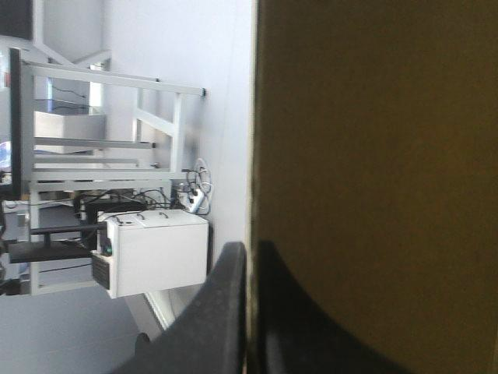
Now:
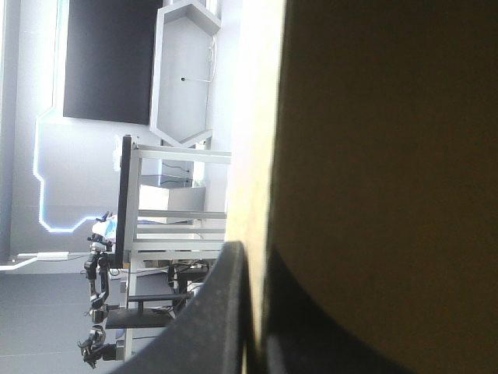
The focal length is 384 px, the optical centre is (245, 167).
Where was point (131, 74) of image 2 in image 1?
out of view
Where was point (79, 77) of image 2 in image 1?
out of view
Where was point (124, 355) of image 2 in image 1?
[32, 289]
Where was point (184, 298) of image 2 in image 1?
[95, 230]
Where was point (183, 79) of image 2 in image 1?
out of view
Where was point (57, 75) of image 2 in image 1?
out of view
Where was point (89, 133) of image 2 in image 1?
out of view
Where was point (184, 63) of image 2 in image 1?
out of view
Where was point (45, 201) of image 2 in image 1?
out of view
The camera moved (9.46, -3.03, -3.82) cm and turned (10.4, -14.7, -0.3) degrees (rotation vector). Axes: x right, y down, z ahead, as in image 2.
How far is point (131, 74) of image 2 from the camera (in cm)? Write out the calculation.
In image 1: out of view, so can't triangulate
Estimated depth ≈ 483.8 cm
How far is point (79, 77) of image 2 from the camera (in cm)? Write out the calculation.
In image 1: out of view, so can't triangulate
Estimated depth ≈ 468.1 cm
